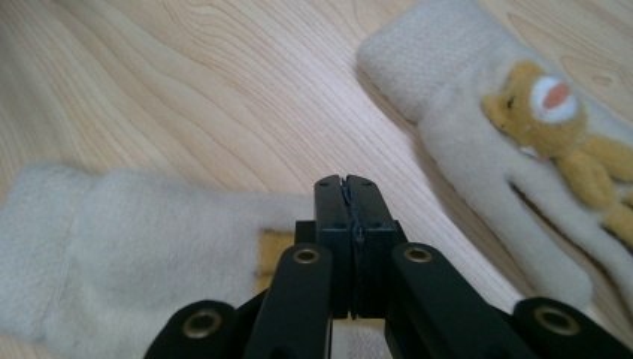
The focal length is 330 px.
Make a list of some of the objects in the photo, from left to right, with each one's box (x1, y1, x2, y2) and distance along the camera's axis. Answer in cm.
- white fabric glove: [0, 165, 314, 359], 14.2 cm
- white fabric glove: [358, 0, 633, 313], 16.2 cm
- yellow plush bear: [482, 61, 633, 248], 13.8 cm

